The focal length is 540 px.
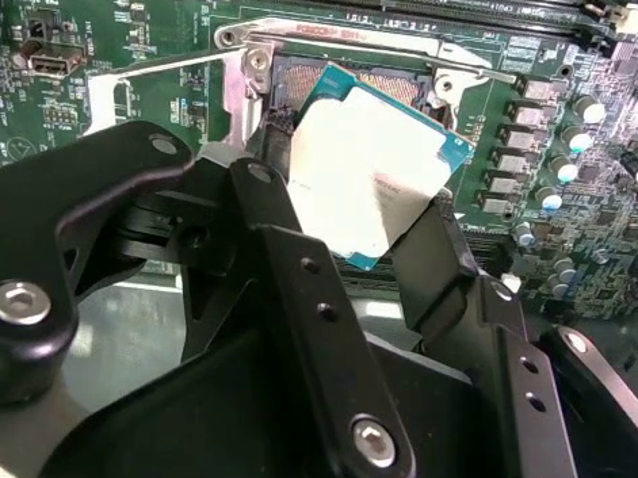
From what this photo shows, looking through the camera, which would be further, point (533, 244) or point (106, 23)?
point (533, 244)

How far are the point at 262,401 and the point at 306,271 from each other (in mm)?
23

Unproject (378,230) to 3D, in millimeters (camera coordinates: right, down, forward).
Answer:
(17, -2, 157)

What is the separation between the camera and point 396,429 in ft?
0.219

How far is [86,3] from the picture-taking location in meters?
0.184

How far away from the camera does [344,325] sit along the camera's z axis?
0.079 metres

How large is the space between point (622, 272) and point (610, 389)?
179mm

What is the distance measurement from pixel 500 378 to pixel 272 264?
0.137 ft

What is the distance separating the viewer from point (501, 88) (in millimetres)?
201

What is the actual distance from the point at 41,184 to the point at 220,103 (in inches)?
5.26

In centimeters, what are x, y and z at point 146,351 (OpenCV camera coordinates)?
(-7.3, 4.7, 22.7)

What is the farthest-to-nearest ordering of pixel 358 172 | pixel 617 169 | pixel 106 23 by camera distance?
pixel 617 169
pixel 106 23
pixel 358 172

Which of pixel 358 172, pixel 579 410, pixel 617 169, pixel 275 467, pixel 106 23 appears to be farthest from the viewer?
pixel 617 169

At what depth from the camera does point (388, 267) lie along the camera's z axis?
0.254 m

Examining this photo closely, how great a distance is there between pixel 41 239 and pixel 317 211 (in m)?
0.089

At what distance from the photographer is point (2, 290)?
62 millimetres

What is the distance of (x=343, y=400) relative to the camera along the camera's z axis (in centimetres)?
6.6

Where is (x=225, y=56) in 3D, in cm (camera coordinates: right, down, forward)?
(-3.2, -6.3, 18.0)

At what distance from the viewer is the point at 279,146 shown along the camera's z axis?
5.21 inches

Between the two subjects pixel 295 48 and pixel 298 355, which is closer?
pixel 298 355

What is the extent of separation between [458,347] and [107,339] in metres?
0.169

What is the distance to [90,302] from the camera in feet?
0.802
